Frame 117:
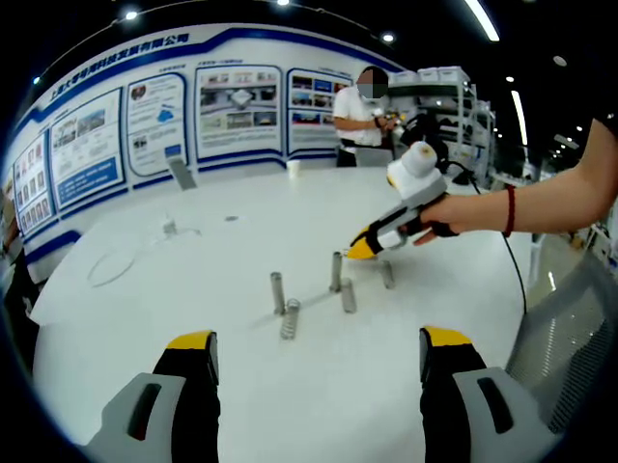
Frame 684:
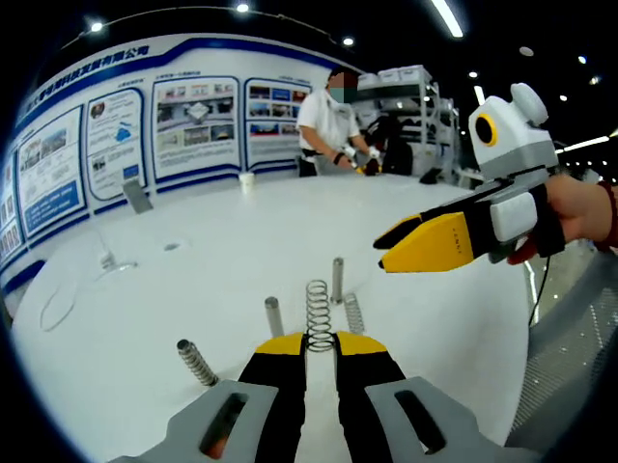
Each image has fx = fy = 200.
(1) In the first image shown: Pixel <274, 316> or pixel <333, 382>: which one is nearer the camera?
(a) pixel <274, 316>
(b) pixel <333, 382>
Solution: (b) pixel <333, 382>
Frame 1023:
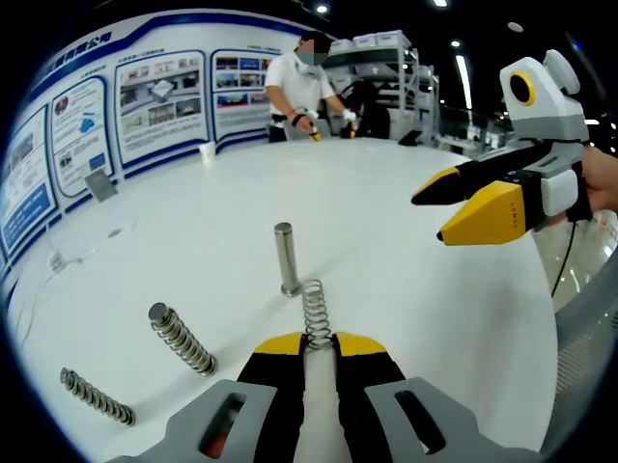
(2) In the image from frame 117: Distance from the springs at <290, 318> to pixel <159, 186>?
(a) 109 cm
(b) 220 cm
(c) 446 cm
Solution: (b) 220 cm
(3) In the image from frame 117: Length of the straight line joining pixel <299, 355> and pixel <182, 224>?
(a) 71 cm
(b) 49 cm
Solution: (b) 49 cm
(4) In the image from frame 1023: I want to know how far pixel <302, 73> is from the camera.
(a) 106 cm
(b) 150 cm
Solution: (a) 106 cm
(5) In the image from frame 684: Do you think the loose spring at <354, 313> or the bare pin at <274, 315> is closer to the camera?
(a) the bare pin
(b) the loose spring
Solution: (a) the bare pin
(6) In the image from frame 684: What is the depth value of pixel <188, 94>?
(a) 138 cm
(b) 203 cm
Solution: (a) 138 cm
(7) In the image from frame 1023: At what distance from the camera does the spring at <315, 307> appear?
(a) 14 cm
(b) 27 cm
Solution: (a) 14 cm
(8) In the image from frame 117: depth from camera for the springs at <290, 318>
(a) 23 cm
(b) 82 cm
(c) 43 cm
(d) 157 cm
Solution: (a) 23 cm
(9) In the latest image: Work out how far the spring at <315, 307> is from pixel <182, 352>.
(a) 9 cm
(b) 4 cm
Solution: (a) 9 cm
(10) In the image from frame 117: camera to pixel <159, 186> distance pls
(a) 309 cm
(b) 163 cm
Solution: (b) 163 cm
